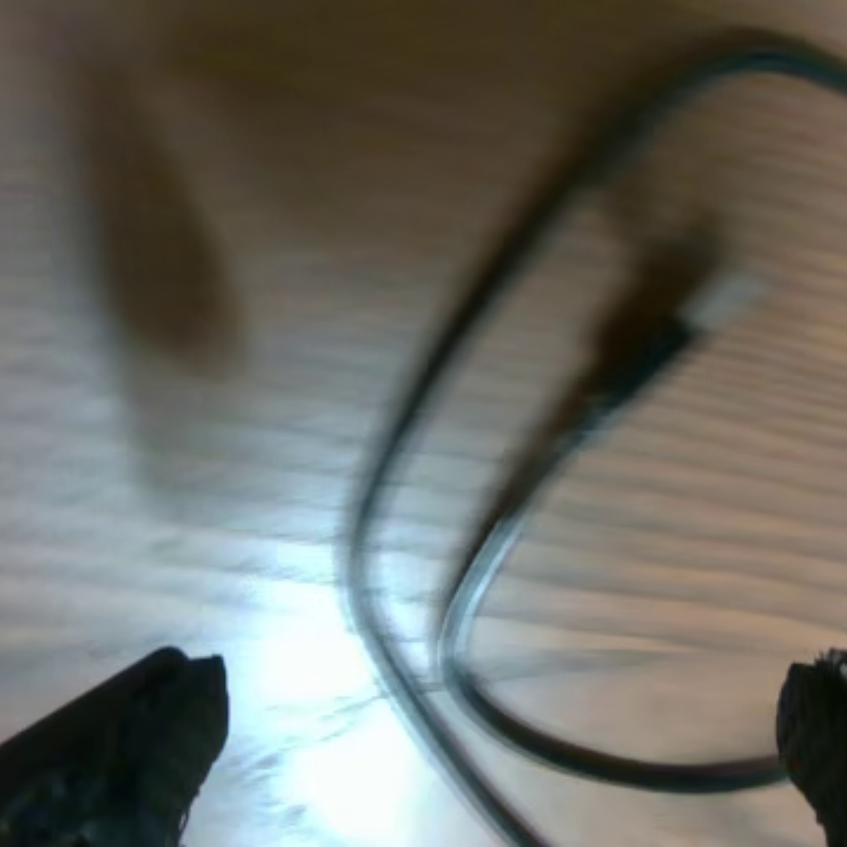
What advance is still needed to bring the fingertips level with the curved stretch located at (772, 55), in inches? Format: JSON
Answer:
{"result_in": 3.2}
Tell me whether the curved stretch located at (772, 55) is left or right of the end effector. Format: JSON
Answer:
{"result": "right"}
